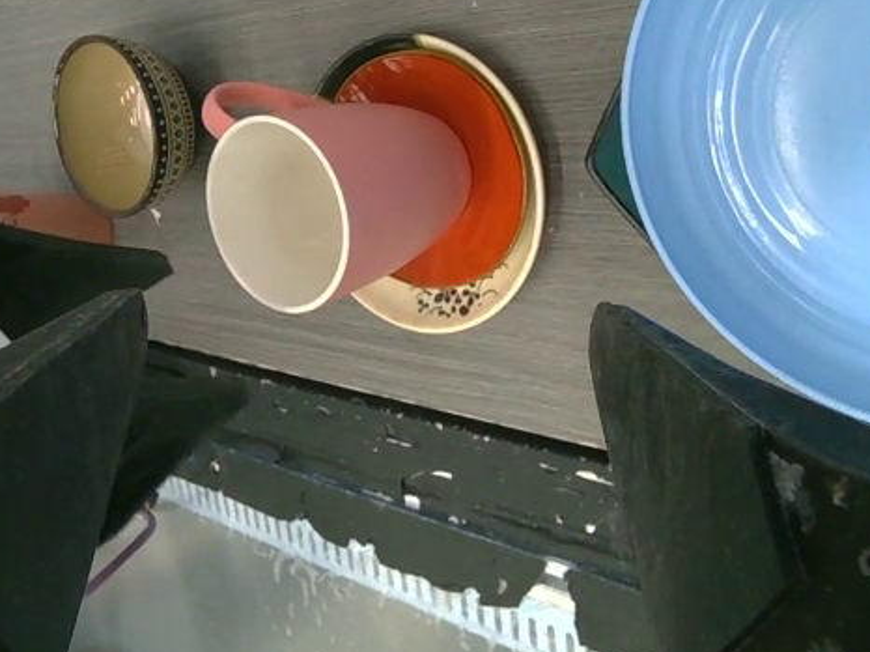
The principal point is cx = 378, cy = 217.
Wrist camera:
1. To reach the pink mug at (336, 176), what x, y, z offset in cm should be added to the fingertip position? Axes are the camera's: x right, y down, z forward.
[-1.2, -3.2, 15.1]
